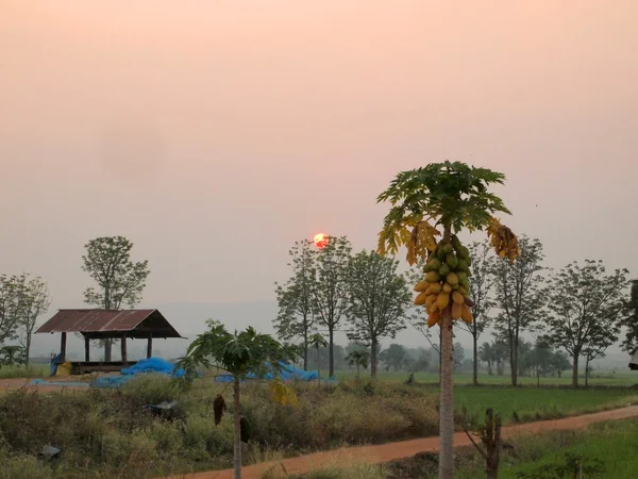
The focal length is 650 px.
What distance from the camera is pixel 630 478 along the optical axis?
11.9 metres

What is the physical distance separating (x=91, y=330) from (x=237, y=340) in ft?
89.6

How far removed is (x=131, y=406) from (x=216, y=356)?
9.81m

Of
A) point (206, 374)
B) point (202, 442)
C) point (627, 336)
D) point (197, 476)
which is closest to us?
point (197, 476)

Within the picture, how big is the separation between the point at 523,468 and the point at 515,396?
1109 inches

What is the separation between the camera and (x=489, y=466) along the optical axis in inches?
287

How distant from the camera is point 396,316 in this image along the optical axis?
2216 inches

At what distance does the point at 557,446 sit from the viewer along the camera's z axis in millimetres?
17469

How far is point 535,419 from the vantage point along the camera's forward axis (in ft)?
85.8

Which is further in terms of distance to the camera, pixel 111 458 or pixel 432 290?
pixel 111 458

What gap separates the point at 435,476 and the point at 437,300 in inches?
258

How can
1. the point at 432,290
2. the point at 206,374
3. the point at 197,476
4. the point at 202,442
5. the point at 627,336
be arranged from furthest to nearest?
1. the point at 627,336
2. the point at 206,374
3. the point at 202,442
4. the point at 197,476
5. the point at 432,290

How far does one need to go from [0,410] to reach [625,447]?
591 inches

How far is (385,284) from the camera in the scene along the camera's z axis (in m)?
55.8

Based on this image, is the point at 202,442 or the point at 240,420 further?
the point at 202,442

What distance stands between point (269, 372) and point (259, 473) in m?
4.13

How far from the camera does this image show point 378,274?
55.8m

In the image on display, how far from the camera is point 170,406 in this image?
1806 cm

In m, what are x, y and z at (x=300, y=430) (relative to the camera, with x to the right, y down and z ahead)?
(-0.52, 5.36, 18.14)

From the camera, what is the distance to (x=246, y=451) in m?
16.2

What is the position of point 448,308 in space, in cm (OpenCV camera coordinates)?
(191, 101, 955)

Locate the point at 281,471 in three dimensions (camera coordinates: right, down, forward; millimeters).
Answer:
(-807, 4945, 13820)

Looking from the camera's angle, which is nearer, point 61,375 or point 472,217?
point 472,217
